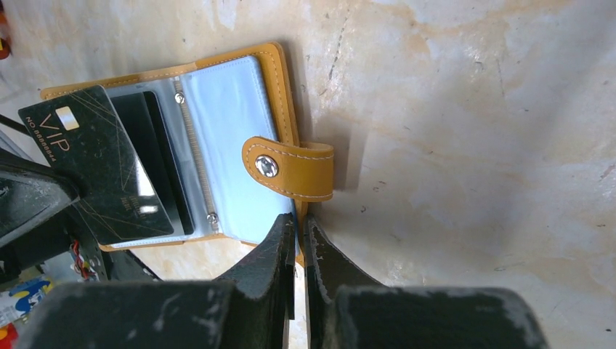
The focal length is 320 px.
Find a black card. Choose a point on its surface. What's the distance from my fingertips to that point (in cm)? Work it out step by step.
Where the fingertips would meet: pixel (299, 220), depth: about 14.9 cm
Black card: pixel (75, 129), depth: about 16.3 cm
Forward = object depth - fingertip depth = 16.3 - 14.9 = 1.4 cm
Right of the fingertips: about -11.8 cm
Down from the fingertips: about -4.5 cm
Straight-line distance = sqrt(forward^2 + right^2 + down^2) = sqrt(1.4^2 + (-11.8)^2 + (-4.5)^2) = 12.7 cm
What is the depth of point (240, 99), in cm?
13.8
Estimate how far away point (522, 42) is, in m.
0.082
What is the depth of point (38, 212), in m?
0.175
